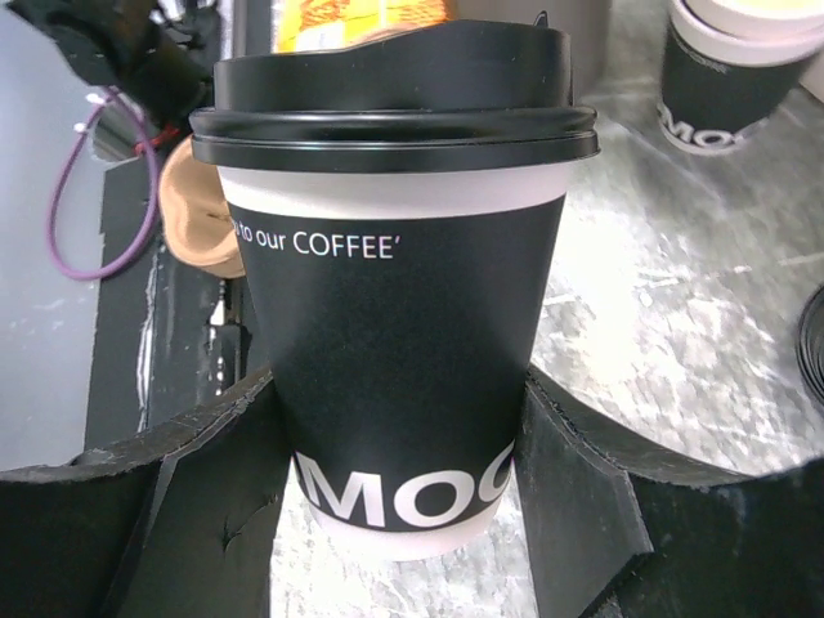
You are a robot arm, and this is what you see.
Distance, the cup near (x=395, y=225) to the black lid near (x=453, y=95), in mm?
approx 23 millimetres

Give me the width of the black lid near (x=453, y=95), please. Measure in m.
My estimate is 0.02 metres.

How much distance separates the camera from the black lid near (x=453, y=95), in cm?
About 8 centimetres from the camera.

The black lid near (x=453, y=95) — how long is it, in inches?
close to 3 inches

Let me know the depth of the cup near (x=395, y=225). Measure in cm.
It's 8 centimetres away.

